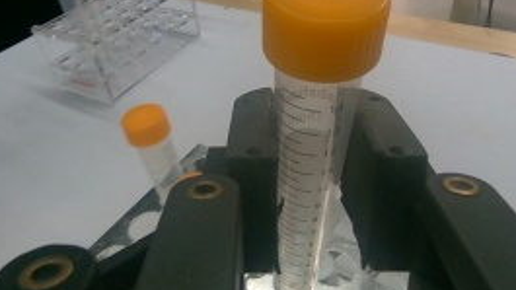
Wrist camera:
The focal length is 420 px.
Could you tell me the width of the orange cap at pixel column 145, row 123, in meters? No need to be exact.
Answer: 0.02 m.
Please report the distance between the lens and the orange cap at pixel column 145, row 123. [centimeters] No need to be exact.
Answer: 19 cm.
